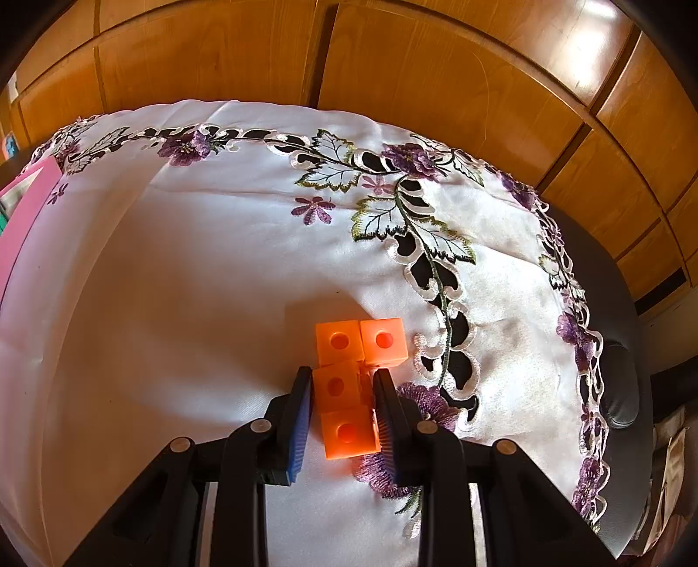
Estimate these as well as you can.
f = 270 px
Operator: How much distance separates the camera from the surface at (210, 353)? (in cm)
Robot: The depth is 11.5 centimeters.
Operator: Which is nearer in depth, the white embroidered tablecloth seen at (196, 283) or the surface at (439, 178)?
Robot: Going with the white embroidered tablecloth seen at (196, 283).
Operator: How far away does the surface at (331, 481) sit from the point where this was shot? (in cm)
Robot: I'd say 10.0 centimeters.
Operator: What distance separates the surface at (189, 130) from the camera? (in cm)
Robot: The depth is 18.9 centimeters.
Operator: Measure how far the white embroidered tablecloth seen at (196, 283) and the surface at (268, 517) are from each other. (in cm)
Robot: About 12.1 centimeters, straight-line.
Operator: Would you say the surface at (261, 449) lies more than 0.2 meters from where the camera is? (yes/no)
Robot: no
